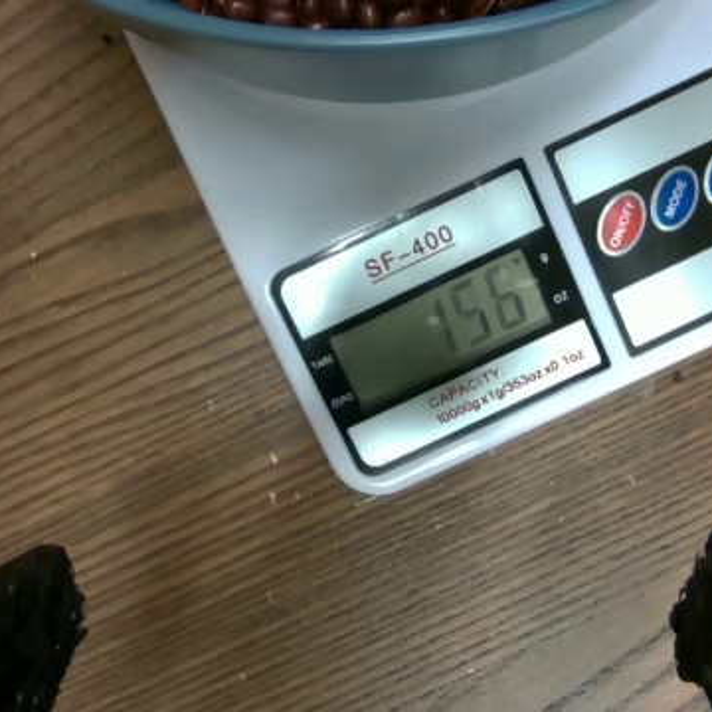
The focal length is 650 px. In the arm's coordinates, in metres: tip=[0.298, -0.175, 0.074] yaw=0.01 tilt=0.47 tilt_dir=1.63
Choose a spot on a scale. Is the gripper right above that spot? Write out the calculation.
Scale: at (503, 244)
Spot straight below the gripper: (397, 494)
Gap right in the picture: about 0.026 m
Gap up in the picture: about 0.063 m
Picture right, in the arm's axes = (cos(yaw), sin(yaw)) = (cos(0.01), sin(0.01)) = (1.000, 0.010)
Picture up, in the arm's axes = (-sin(yaw), cos(yaw)) = (-0.010, 1.000)
Move = gap right * picture right + gap up * picture up = 0.026 * (1.000, 0.010) + 0.063 * (-0.010, 1.000) = (0.025, 0.063) m
Target = tip + move = (0.298, -0.175) + (0.025, 0.063) = (0.323, -0.112) m
Length of the move = sqrt(0.025^2 + 0.063^2) = 0.068 m
Lined up (within 0.02 m)? 0.068 >= 0.02, so no
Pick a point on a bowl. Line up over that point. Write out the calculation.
Bowl: at (319, 56)
Spot straight below the gripper: (397, 494)
Gap right in the picture: about -0.008 m
Gap up in the picture: about 0.070 m
Picture right, in the arm's axes = (cos(yaw), sin(yaw)) = (cos(0.01), sin(0.01)) = (1.000, 0.010)
Picture up, in the arm's axes = (-sin(yaw), cos(yaw)) = (-0.010, 1.000)
Move = gap right * picture right + gap up * picture up = -0.008 * (1.000, 0.010) + 0.070 * (-0.010, 1.000) = (-0.009, 0.070) m
Target = tip + move = (0.298, -0.175) + (-0.009, 0.070) = (0.289, -0.105) m
Length of the move = sqrt((-0.009)^2 + 0.070^2) = 0.071 m
Already lined up (within 0.02 m)? 0.071 >= 0.02, so no
